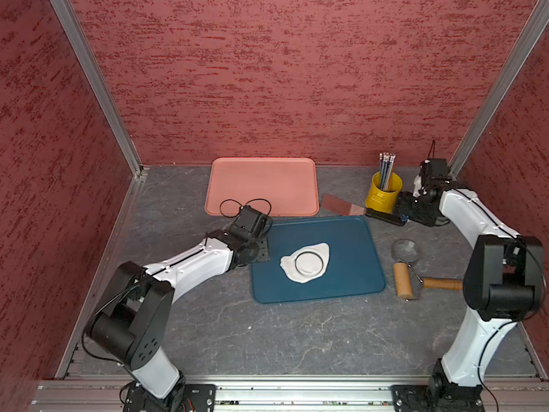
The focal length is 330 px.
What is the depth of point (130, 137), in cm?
116.6
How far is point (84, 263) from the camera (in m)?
0.955
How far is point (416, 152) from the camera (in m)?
1.220
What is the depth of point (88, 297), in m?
0.968
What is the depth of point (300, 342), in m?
0.844
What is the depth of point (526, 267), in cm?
52.0
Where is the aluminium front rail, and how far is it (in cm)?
(272, 405), 76.6 cm
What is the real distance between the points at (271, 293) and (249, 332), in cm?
11.5
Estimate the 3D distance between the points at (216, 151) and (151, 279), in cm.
78.8
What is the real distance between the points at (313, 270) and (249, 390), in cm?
34.5
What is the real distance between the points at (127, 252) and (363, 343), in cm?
73.3
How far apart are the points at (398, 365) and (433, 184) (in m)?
0.450
